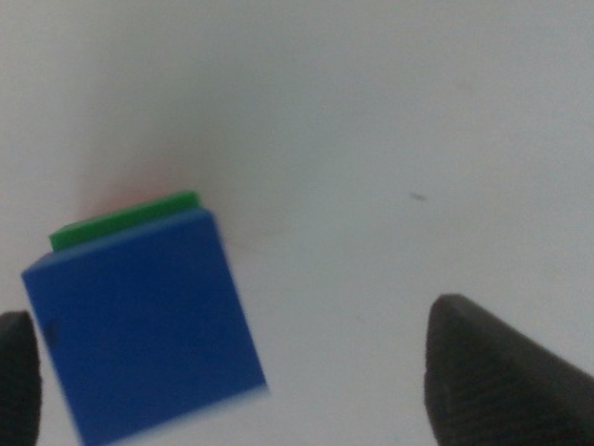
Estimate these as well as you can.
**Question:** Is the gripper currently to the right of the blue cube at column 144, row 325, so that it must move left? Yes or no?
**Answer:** yes

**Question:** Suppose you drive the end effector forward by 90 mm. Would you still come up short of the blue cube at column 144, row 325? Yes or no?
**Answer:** no

